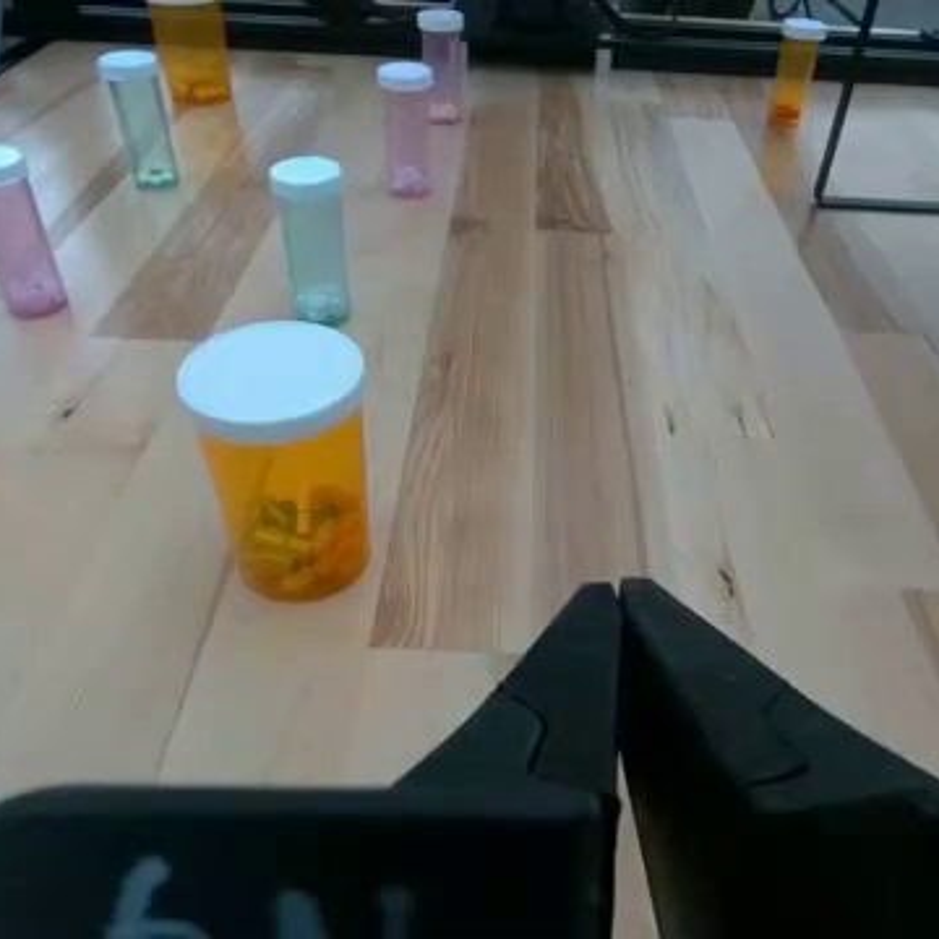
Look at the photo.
Query: If a waterline drawn on the image rose steadily from its bottom edge, which of the pale green medicine bottle located at (x=303, y=173) or the small orange bottle located at (x=275, y=376) would it reach last?
Result: the pale green medicine bottle
Query: Would cropping away the left half of this picture keep the pale green medicine bottle located at (x=303, y=173) in view?
Result: no
Query: If you rotated this photo by 180 degrees, would the pale green medicine bottle located at (x=303, y=173) be the higher of the two, compared with the small orange bottle located at (x=275, y=376)?
Result: no
Query: Does the right side of the frame lie nearer to the small orange bottle located at (x=275, y=376) than the left side does?
Result: no
Query: If the photo were rotated a quarter turn clockwise, would the pale green medicine bottle located at (x=303, y=173) end up nearer the bottom or top?
Result: top
